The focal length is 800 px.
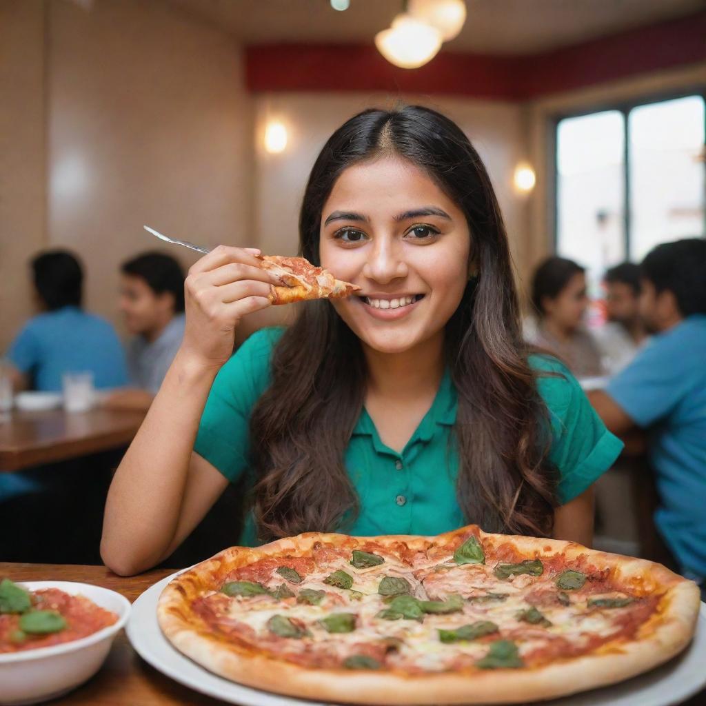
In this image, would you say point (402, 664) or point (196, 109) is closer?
point (402, 664)

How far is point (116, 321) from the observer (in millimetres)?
7273

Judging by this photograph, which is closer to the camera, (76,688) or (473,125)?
(76,688)

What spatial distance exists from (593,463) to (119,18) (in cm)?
685

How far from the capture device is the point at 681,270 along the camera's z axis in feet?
10.6

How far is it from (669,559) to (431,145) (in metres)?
2.01

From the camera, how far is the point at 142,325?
4.82 metres

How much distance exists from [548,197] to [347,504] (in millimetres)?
8926

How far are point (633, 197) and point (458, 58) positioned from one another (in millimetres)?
2609

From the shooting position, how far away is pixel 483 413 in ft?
5.92

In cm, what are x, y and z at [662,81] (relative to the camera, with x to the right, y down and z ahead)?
(328, -288, 843)

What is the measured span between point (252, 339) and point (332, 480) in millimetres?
490

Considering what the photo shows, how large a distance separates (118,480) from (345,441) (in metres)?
0.52

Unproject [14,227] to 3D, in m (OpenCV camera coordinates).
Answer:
(-2.62, -0.98, 6.17)

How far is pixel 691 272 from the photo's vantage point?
10.5 feet

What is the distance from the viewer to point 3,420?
3.83m

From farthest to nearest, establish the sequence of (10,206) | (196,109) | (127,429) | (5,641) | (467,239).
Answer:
(196,109) > (10,206) > (127,429) > (467,239) > (5,641)

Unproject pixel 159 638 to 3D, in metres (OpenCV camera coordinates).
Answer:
(-0.24, 0.36, 0.99)

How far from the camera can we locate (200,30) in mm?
8266

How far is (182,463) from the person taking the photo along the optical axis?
1481 millimetres

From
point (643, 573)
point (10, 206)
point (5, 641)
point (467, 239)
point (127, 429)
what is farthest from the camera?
point (10, 206)

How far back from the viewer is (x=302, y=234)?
1934 millimetres

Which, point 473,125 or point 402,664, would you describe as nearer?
point 402,664
